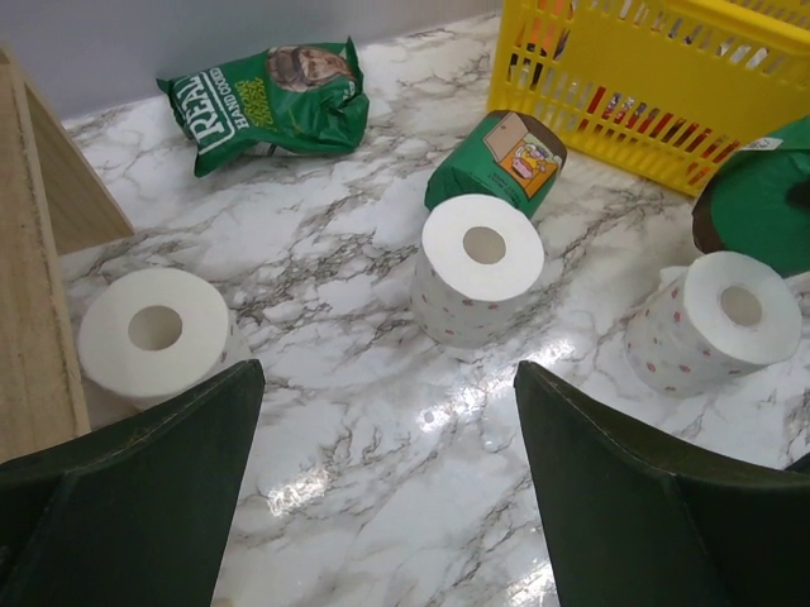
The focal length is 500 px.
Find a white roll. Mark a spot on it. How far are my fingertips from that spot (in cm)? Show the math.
Where the fingertips would meet: pixel (387, 372), depth ≈ 14.9 cm
White roll: pixel (479, 262), depth ≈ 42.5 cm
Forward = object depth - fingertip depth = 42.5 - 14.9 = 27.6 cm
Right of the fingertips ≈ 6.7 cm
Down from the fingertips ≈ -5.9 cm
Total distance = √(forward² + right² + down²) = √(27.6² + 6.7² + (-5.9)²) = 29.0 cm
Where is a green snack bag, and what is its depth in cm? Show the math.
Pixel: (296, 100)
Opposite edges: (178, 122), (363, 91)
Size in the image = √((363 - 178)² + (122 - 91)²) = 188 px
Real size ≈ 21.2 cm
Depth = focal length · real size / size in the image = 500 · 21.2 / 188 = 56.4 cm
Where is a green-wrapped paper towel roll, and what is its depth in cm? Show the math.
Pixel: (510, 158)
Opposite edges: (458, 147), (539, 201)
Size in the image = √((539 - 458)² + (201 - 147)²) = 97 px
Real size ≈ 9.7 cm
Depth = focal length · real size / size in the image = 500 · 9.7 / 97 = 50.0 cm
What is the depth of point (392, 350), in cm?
50.6
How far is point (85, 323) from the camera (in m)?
0.37
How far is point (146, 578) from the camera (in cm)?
8.5
